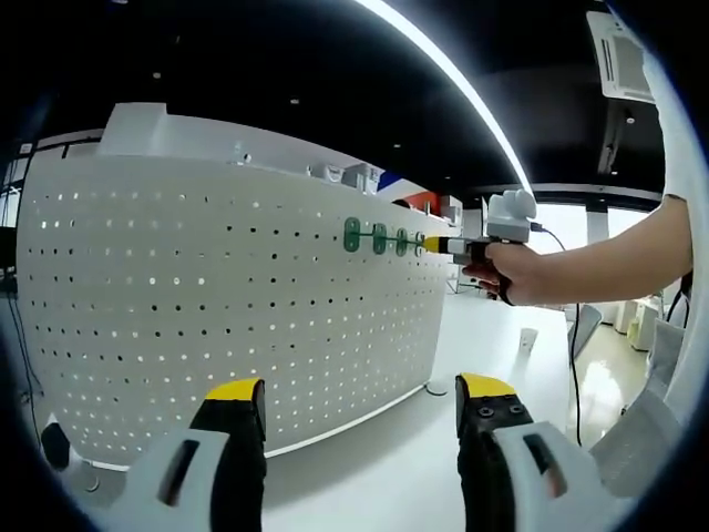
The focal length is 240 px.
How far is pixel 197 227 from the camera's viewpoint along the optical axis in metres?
0.179

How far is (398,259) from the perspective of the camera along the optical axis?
0.369 metres

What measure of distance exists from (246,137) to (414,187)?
3.443 meters

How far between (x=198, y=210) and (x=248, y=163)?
7.050ft

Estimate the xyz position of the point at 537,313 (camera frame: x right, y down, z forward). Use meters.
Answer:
(1.252, 0.295, 1.266)

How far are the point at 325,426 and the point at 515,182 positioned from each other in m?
5.277

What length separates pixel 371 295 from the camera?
1.107 feet

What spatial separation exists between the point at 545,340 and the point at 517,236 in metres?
0.820

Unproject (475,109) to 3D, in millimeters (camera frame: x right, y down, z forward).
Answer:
(1187, -1632, 1732)

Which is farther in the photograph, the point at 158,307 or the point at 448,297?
the point at 448,297

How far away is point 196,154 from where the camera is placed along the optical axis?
1.895m

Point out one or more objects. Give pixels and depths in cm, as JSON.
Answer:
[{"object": "white table", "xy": [420, 454], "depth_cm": 27.0}, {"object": "big white board", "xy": [222, 288], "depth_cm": 20.2}]

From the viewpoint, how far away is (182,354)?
0.572 ft

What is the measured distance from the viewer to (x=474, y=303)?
1606 millimetres

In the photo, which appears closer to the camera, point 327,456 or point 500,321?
point 327,456

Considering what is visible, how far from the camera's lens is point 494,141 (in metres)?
2.692

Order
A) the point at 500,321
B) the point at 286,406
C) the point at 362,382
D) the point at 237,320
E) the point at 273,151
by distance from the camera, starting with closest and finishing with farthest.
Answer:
the point at 237,320, the point at 286,406, the point at 362,382, the point at 500,321, the point at 273,151

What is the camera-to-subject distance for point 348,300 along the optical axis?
0.309 metres
